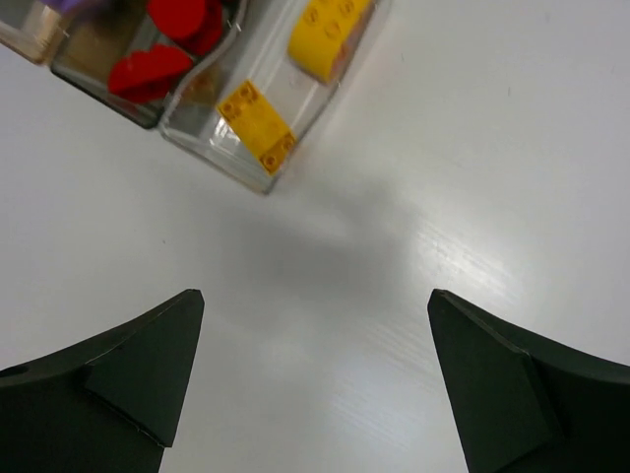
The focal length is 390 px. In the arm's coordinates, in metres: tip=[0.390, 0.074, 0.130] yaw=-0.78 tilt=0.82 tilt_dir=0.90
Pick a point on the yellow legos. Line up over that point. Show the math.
Yellow legos: at (257, 123)
Where the gripper would land: (339, 261)
Gap right in the picture: about -0.055 m
Gap up in the picture: about 0.096 m
Picture right, in the arm's axes = (cos(yaw), sin(yaw)) = (cos(-0.78), sin(-0.78)) = (0.711, -0.703)
Picture up, in the arm's axes = (-sin(yaw), cos(yaw)) = (0.703, 0.711)
Move = gap right * picture right + gap up * picture up = -0.055 * (0.711, -0.703) + 0.096 * (0.703, 0.711) = (0.028, 0.107) m
New position = tip + move = (0.390, 0.074) + (0.028, 0.107) = (0.418, 0.181) m
Length of the move = sqrt(0.028^2 + 0.107^2) = 0.111 m
Lined up before moving (within 0.02 m)? 0.111 >= 0.02, so no
